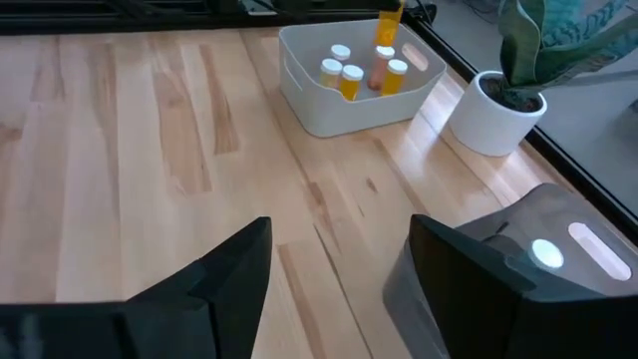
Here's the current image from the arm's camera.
- Determine if the white-capped amber medicine bottle at 353,73 is positioned left of the end effector. Return a boolean.
= False
- how much to nudge the hand left or right for the plant pot at 490,128
In centimeters, please. Number only. Count left as positive.
= -21.1
- In the direction the gripper is pointing, how far off is the white-capped amber medicine bottle at 353,73? In centimeters, please. Number only.
= 33.0
- Is the arm lined up on the round white cap at 331,65, give or take 3 cm? Return a boolean.
= False
- Along the approach direction, how far is the round white cap at 331,65 past the fingertips? In centimeters, please. Number only.
= 33.4
- Up-down offset from the TCP line to the white-capped amber medicine bottle at 353,73, per the wrist camera? In centimeters, please. Number only. Use signs: + is up.
= 3.5
